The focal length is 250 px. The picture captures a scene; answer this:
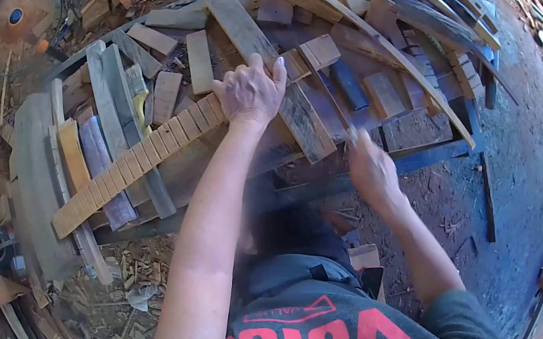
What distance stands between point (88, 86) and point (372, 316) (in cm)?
67.6

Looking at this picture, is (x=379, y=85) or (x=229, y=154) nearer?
(x=229, y=154)

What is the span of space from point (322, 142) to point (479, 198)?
135.8 cm

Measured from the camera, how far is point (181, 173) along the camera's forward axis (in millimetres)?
427

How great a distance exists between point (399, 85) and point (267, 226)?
396mm

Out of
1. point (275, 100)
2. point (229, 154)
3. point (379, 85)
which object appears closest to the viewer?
point (229, 154)

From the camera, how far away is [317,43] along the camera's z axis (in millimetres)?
373

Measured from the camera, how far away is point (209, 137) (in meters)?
0.43

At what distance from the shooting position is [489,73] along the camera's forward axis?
0.39m

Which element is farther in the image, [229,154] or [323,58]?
[323,58]

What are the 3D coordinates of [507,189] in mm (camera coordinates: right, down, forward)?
(1568, 132, 1053)

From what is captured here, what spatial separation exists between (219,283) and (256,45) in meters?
0.37

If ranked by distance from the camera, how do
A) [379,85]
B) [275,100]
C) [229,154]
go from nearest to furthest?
[229,154]
[275,100]
[379,85]

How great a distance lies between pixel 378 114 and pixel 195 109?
331 mm

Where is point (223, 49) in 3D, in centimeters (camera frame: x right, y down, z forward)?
(-9.4, -23.3, 42.8)

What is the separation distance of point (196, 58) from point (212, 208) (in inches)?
11.82

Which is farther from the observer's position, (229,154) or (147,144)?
(147,144)

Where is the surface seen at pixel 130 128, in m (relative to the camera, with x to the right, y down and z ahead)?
(-0.259, -0.075, 0.391)

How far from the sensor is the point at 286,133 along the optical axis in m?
0.43

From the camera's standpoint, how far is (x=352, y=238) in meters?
0.66

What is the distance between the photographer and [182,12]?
1.352 feet

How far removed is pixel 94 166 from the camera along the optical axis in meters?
0.39

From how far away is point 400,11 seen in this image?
347 mm
